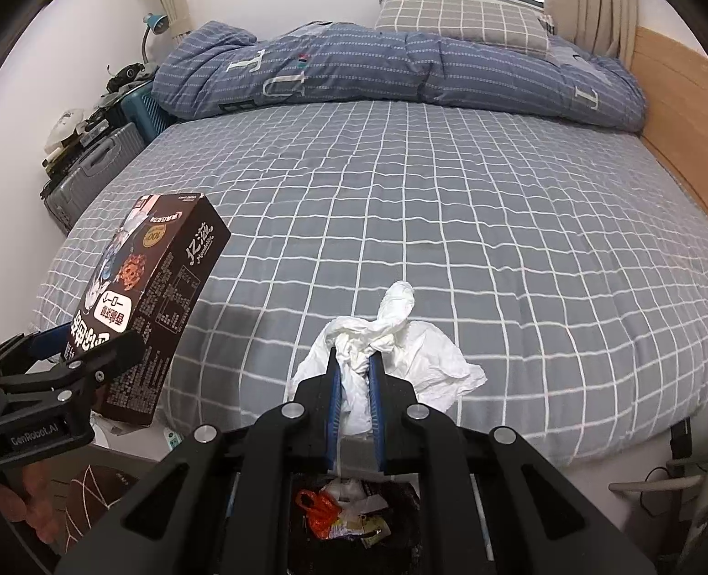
### Point to the grey checked bedsheet, then give the depth in m.
(442, 209), 0.352 metres

### Need the closer of the point at (341, 221) and the black trash bin to the camera.
point at (341, 221)

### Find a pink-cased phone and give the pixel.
No pink-cased phone in this image

### What distance separates the rolled blue duvet seen at (395, 78) from the camera (m)? Digits only.
0.608

